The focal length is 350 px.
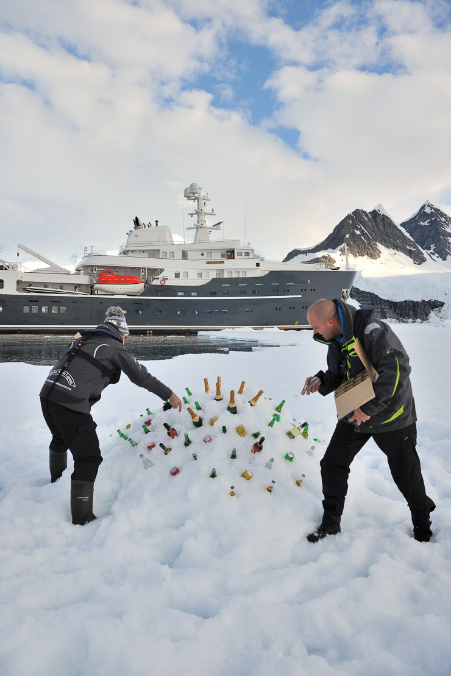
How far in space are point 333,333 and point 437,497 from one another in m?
1.98

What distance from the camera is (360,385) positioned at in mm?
2279

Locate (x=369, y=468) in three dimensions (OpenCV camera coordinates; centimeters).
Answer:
(155, 140, 374)

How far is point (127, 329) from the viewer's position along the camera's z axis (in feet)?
10.7

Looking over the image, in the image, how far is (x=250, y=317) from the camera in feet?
101

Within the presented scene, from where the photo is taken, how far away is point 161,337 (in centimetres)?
2678

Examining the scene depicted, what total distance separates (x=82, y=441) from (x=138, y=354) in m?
14.8

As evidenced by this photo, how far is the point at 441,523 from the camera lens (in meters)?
2.57

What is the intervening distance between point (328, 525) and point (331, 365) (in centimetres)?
116

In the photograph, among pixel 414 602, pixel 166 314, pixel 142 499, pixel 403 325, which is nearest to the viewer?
pixel 414 602

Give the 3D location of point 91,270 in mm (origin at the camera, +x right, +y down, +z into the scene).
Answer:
(-11923, -5975, 30984)

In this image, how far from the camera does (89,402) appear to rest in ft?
9.88

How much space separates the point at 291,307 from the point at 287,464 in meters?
28.4

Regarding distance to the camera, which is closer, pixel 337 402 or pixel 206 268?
pixel 337 402

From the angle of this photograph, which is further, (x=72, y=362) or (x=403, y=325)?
(x=403, y=325)

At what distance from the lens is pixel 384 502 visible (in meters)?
2.96

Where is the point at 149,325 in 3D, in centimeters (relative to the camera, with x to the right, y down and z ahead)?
(-658, -107, 3003)

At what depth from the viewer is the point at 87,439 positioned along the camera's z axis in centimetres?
279

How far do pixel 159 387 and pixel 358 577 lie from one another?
6.17 feet

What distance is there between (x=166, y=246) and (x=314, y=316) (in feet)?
99.2

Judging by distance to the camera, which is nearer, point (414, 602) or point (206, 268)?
point (414, 602)

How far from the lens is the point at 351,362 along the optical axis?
241 centimetres

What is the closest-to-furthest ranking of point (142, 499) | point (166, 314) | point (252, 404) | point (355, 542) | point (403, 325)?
point (355, 542)
point (142, 499)
point (252, 404)
point (166, 314)
point (403, 325)
